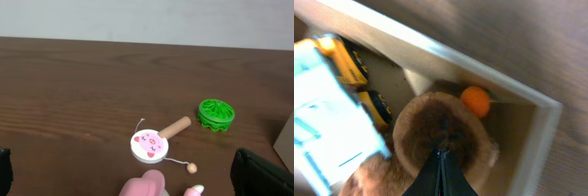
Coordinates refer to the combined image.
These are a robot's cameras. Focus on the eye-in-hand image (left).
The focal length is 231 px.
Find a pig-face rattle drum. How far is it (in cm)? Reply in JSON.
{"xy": [149, 147], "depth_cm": 30.1}
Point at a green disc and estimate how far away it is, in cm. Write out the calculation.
Pixel: (216, 114)
Opposite edges: (199, 107), (231, 122)
Span in pixels = √((231 - 199)² + (122 - 107)²) = 35 px
Physical span ≈ 5.0 cm
Distance from the camera = focal length × physical span / span in pixels = 231 × 5.0 / 35 = 33.0 cm
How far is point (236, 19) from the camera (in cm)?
55.9
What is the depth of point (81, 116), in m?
0.362
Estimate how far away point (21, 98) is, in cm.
39.7
